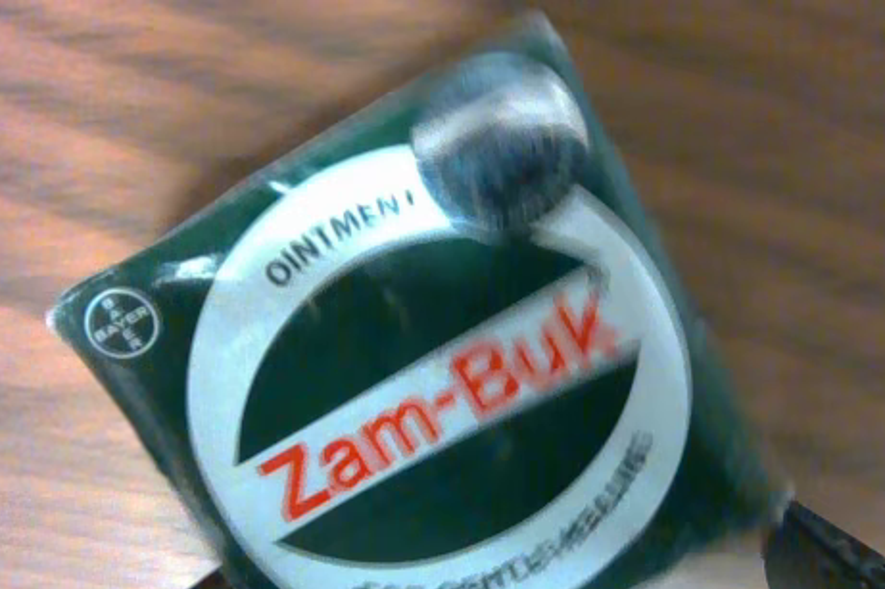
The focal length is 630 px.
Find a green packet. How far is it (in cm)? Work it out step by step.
Location: (396, 353)
Edge pixels: (198, 520), (667, 258)
Span in pixels = sqrt((667 - 198)^2 + (520 - 258)^2) = 537 px
Actual span: about 6.3 cm
Depth = focal length * actual span / span in pixels = 630 * 6.3 / 537 = 7.4 cm
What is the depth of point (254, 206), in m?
0.07
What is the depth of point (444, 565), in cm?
7.3
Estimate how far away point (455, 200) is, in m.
0.07
